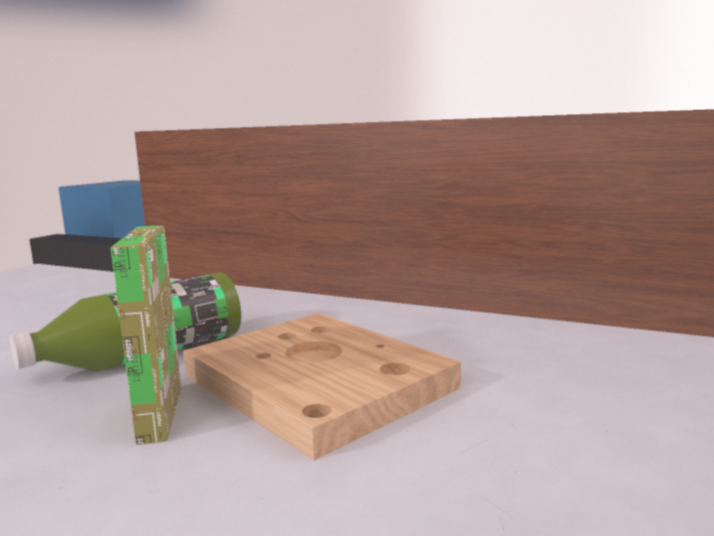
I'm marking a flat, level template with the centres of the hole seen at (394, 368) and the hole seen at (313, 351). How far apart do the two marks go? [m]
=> 0.080
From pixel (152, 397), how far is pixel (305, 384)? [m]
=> 0.109
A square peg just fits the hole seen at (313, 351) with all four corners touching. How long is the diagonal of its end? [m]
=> 0.050
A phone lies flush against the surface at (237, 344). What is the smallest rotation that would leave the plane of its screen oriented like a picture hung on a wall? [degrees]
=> 90
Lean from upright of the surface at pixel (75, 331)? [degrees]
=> 27
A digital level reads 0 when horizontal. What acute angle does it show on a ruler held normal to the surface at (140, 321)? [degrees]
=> 0
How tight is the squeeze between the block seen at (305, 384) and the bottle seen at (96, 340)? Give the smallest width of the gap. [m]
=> 0.038
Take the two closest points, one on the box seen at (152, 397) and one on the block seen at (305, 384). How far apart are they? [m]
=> 0.015
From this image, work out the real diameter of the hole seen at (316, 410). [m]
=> 0.020
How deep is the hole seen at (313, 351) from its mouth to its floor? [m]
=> 0.009
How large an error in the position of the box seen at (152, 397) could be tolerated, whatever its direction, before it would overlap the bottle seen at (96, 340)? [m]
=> 0.052
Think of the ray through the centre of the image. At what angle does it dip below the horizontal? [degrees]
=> 13
